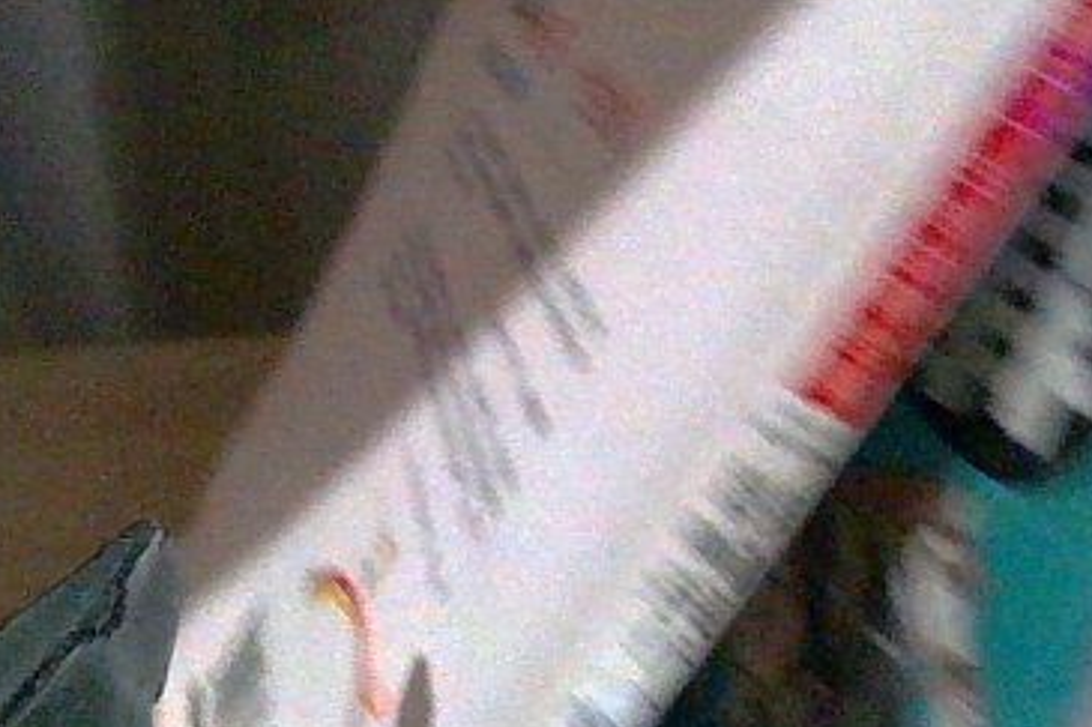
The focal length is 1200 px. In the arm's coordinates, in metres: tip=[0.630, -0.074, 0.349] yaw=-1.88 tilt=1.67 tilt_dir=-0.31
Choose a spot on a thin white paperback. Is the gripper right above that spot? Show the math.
Thin white paperback: at (785, 282)
Where the gripper would land: (647, 582)
Error right in the picture: about 0.011 m
Error up in the picture: about 0.011 m
Picture right, in the arm's axes = (cos(yaw), sin(yaw)) = (cos(-1.88), sin(-1.88)) = (-0.304, -0.953)
Picture up, in the arm's axes = (-sin(yaw), cos(yaw)) = (0.953, -0.304)
Move = error right * picture right + error up * picture up = 0.011 * (-0.304, -0.953) + 0.011 * (0.953, -0.304) = (0.007, -0.014) m
Goal = tip + move = (0.630, -0.074) + (0.007, -0.014) = (0.637, -0.088) m
Length of the move = sqrt(0.007^2 + (-0.014)^2) = 0.016 m
Lined up (within 0.02 m)? 0.016 < 0.02, so yes
